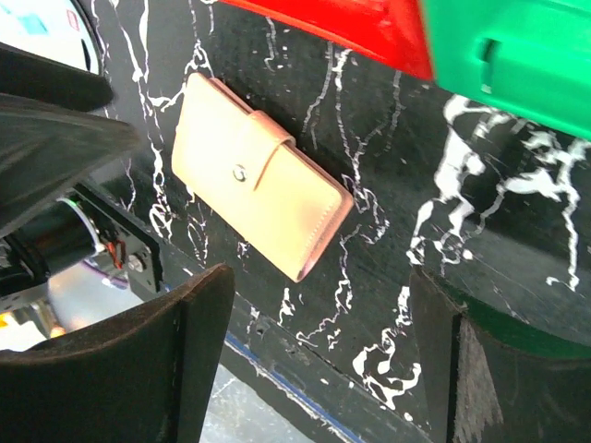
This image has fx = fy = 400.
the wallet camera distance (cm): 20.6
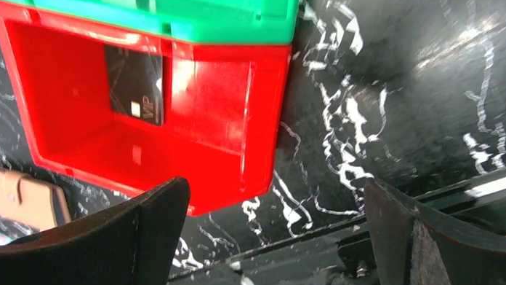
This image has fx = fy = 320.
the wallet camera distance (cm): 37.4
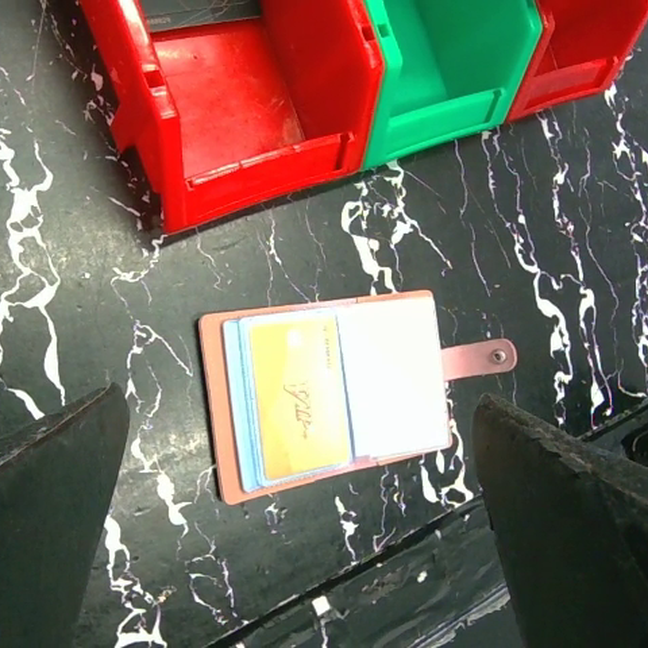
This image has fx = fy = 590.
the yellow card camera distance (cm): 33.2
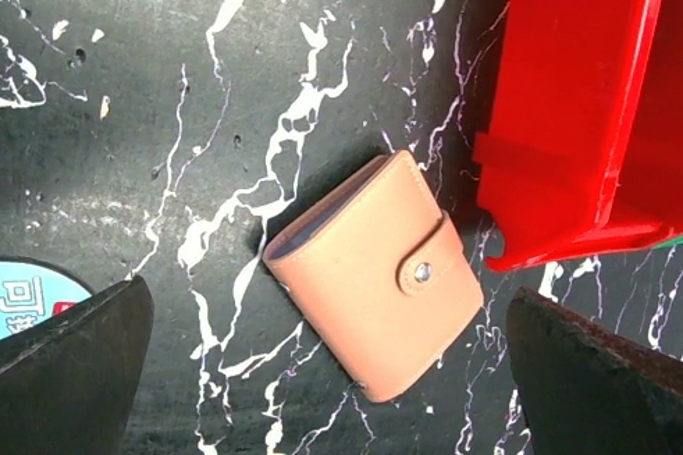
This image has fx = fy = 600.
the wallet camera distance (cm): 26.0
